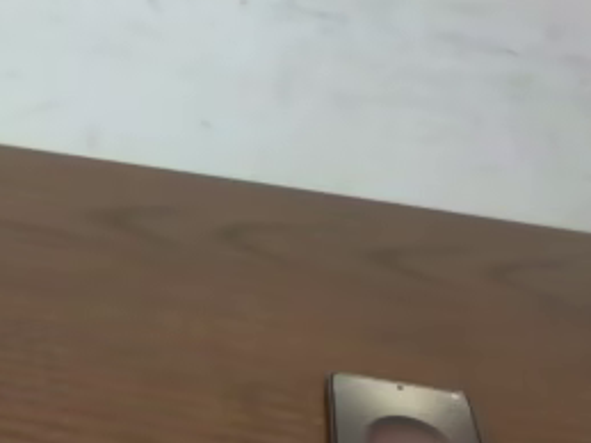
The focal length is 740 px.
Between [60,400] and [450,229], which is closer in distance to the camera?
[60,400]

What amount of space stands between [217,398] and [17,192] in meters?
0.244

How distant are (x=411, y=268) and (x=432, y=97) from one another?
0.149 metres

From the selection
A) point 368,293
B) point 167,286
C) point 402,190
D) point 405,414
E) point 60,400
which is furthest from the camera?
point 402,190

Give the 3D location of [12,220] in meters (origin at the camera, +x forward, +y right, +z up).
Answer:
(0.481, -0.189, 0.001)

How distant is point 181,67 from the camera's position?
57.5cm

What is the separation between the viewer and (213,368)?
0.391 meters

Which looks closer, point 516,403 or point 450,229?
point 516,403

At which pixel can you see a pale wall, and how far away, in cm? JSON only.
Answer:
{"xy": [400, 14], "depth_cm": 58.1}

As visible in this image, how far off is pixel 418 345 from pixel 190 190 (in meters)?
0.223

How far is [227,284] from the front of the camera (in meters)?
0.470

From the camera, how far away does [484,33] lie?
1.957 feet

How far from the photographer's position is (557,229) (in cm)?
68.0

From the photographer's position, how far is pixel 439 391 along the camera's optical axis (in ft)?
1.326

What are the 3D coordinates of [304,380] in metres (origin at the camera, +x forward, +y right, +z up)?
(0.401, 0.004, -0.087)

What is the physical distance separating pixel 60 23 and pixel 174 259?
0.672 ft

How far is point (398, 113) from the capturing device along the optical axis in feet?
2.019

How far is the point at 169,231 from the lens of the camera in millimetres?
516
